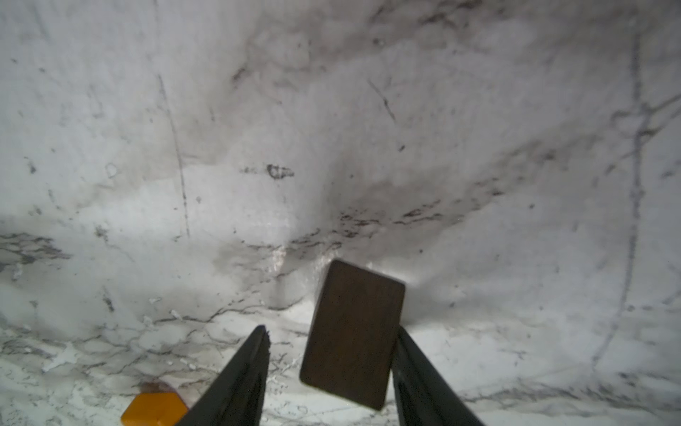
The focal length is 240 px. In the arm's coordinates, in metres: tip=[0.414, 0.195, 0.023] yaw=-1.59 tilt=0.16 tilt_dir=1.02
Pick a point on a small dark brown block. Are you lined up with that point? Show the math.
Small dark brown block: at (355, 323)
Where the gripper would land: (328, 340)
Error right in the picture ~ 0.010 m
Error up in the picture ~ 0.013 m
Picture right, in the arm's axes = (cos(yaw), sin(yaw)) = (cos(-1.59), sin(-1.59)) = (-0.019, -1.000)
Picture up, in the arm's axes = (-sin(yaw), cos(yaw)) = (1.000, -0.019)
Move = error right * picture right + error up * picture up = 0.010 * (-0.019, -1.000) + 0.013 * (1.000, -0.019) = (0.013, -0.010) m
Target = tip + move = (0.414, 0.195) + (0.013, -0.010) = (0.427, 0.185) m
Distance to move = sqrt(0.013**2 + (-0.010)**2) = 0.016 m
Lined up (within 0.02 m)? 0.016 < 0.02, so yes
